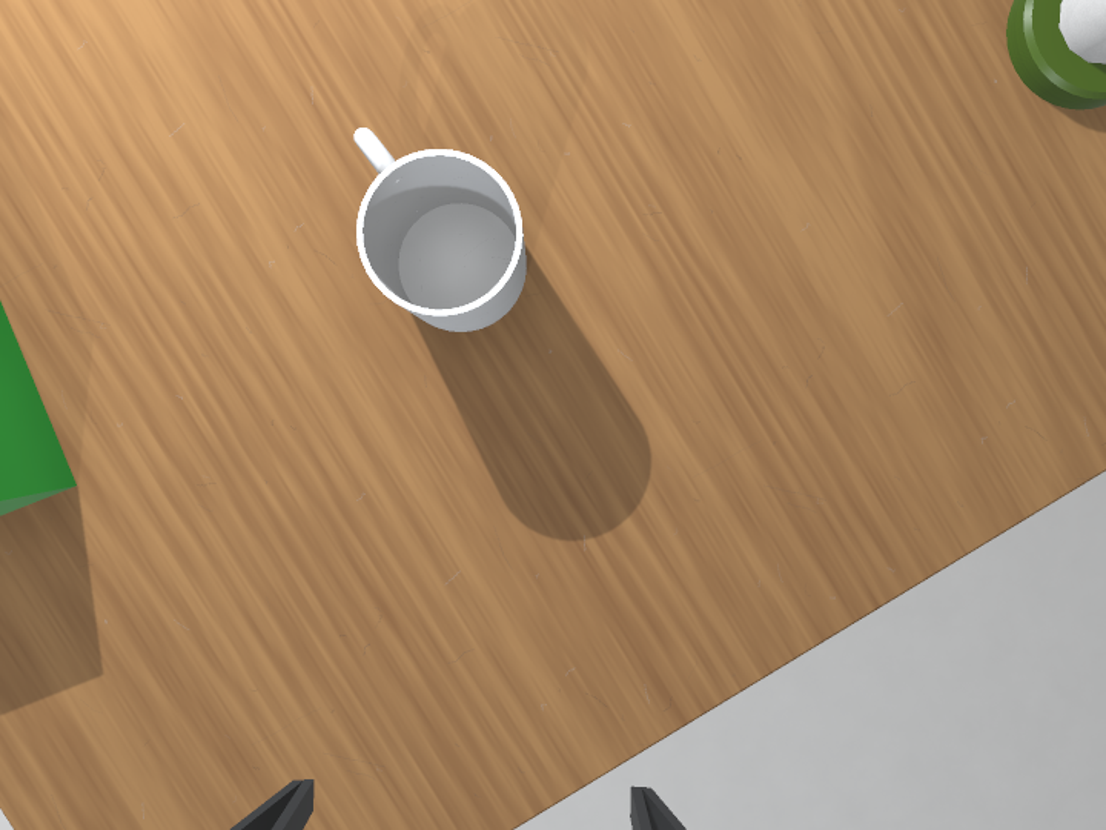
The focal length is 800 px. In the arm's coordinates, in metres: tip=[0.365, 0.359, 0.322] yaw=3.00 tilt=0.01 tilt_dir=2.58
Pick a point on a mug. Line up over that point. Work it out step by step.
Mug: at (441, 235)
Spot straight below the gripper: (522, 500)
Error right in the picture: about -0.052 m
Error up in the picture: about 0.154 m
Picture right, in the arm's axes = (cos(yaw), sin(yaw)) = (cos(3.00), sin(3.00)) = (-0.990, 0.141)
Picture up, in the arm's axes = (-sin(yaw), cos(yaw)) = (-0.141, -0.990)
Move = error right * picture right + error up * picture up = -0.052 * (-0.990, 0.141) + 0.154 * (-0.141, -0.990) = (0.030, -0.160) m
Target = tip + move = (0.365, 0.359) + (0.030, -0.160) = (0.395, 0.199) m
Length of the move = sqrt(0.030^2 + (-0.160)^2) = 0.163 m
Lined up before moving (within 0.02 m)? 0.163 >= 0.02, so no
